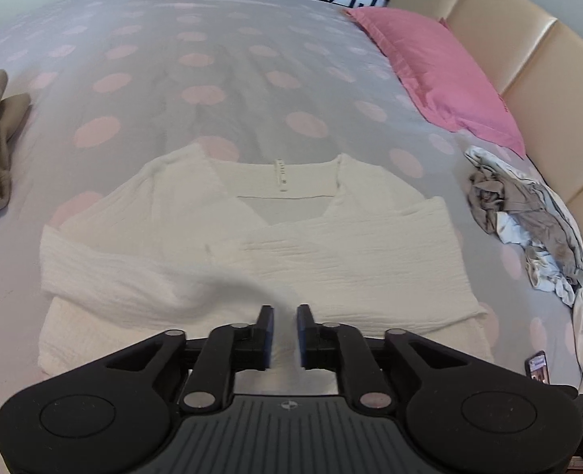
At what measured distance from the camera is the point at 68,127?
333 mm

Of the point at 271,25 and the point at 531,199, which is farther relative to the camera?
the point at 271,25

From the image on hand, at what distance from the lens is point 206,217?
323mm

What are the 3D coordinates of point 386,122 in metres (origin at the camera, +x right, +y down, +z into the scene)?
(0.197, -0.238, 0.568)

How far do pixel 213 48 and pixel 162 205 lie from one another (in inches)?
18.40

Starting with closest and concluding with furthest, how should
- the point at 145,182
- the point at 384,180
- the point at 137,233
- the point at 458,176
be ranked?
1. the point at 137,233
2. the point at 145,182
3. the point at 384,180
4. the point at 458,176

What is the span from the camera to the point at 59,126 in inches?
13.00

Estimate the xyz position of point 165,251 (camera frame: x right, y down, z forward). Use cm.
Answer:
(-12.8, 1.4, 28.7)

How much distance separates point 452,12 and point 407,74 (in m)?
0.700

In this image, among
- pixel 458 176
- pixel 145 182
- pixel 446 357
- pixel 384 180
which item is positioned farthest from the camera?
pixel 458 176

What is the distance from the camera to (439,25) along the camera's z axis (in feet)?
2.894

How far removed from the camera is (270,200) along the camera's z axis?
365 millimetres

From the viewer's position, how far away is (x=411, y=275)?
0.349 m

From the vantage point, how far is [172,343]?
0.279ft

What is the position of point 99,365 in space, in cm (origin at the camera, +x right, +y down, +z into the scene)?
(-5.2, 3.5, 6.4)

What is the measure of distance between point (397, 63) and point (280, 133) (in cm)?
63.9

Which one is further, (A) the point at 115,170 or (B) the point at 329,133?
(B) the point at 329,133

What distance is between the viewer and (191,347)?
0.293 ft

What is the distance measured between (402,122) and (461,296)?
1.348ft

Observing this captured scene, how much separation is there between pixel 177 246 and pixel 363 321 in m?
0.205

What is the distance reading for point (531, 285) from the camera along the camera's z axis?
442 mm

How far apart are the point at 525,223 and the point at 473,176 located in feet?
0.498

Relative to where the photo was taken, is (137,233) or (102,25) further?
(102,25)
